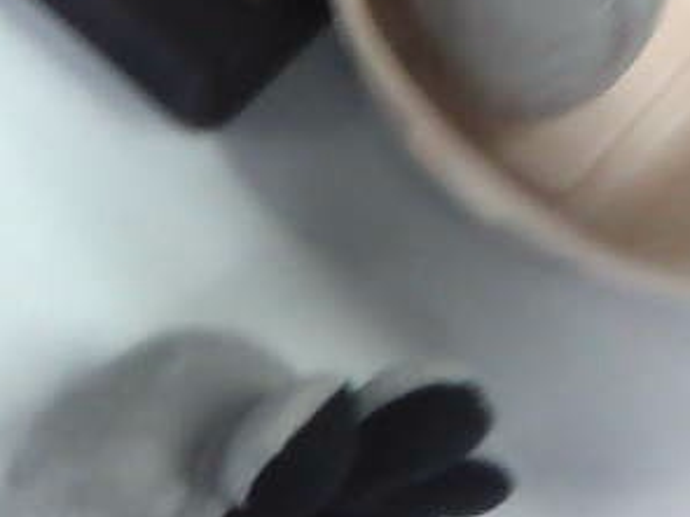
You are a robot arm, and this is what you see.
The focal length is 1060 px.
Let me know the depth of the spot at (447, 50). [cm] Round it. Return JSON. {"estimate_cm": 22}
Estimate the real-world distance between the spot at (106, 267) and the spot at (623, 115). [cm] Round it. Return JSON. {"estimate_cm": 13}
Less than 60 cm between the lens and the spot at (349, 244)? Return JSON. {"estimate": true}
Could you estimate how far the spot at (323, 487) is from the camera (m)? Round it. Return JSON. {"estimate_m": 0.15}
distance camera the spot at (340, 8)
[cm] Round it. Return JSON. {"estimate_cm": 20}
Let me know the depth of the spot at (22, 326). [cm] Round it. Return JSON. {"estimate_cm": 21}
